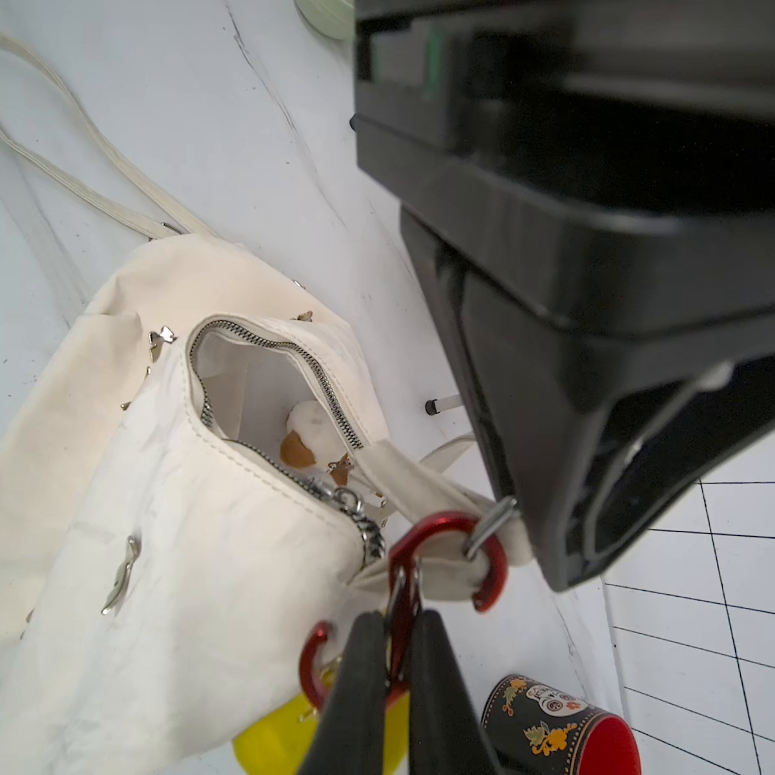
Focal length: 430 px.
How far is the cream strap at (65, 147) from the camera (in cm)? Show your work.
True span ≈ 5.1 cm
Edge pixels: (43, 170), (92, 122)
Apparent span = sqrt((92 - 43)^2 + (170 - 122)^2) = 69 px
Distance = focal length * true span / apparent span = 430 * 5.1 / 69 = 31.8 cm
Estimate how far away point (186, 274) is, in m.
0.342
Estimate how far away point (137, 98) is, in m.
0.363
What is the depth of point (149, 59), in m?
0.375
